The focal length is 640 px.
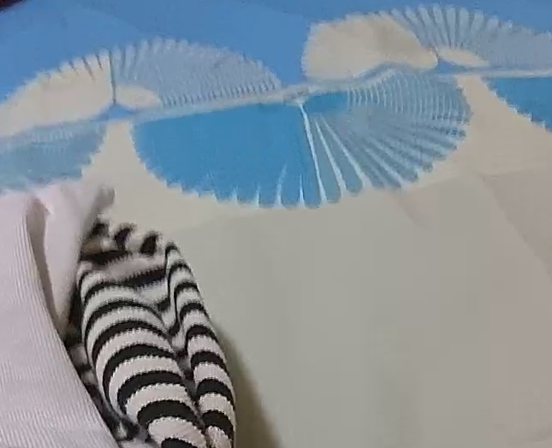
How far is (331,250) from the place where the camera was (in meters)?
0.365

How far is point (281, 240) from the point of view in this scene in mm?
377

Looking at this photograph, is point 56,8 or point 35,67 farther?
point 56,8

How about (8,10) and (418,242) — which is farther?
(8,10)

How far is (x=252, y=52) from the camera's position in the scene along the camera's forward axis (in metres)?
0.597

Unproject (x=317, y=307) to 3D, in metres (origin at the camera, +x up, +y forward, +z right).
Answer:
(-0.043, 0.331, 0.022)

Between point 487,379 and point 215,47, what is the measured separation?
1.449 ft

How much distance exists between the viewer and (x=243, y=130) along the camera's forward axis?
48.3cm

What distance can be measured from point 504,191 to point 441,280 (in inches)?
3.90

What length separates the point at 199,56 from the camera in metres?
0.604

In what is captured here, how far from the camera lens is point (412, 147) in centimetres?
44.4

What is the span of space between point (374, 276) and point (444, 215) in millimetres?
71

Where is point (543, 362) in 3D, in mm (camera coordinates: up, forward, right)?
(-62, 289, 132)

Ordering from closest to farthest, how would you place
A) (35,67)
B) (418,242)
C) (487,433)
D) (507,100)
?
(487,433), (418,242), (507,100), (35,67)

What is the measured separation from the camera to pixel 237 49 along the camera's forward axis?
1.987ft

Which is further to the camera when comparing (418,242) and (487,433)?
(418,242)

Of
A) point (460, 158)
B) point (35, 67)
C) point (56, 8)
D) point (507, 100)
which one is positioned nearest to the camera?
point (460, 158)

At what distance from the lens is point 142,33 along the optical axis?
0.671 m

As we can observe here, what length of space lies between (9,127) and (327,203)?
12.28 inches

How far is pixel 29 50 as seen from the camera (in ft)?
2.259

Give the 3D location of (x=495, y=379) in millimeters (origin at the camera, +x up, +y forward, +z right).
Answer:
(-69, 285, 106)

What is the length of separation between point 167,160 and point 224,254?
121 millimetres

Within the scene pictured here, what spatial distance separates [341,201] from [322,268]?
0.063 metres
